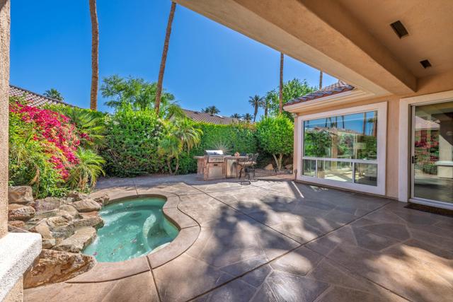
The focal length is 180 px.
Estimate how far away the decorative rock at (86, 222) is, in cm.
285.0
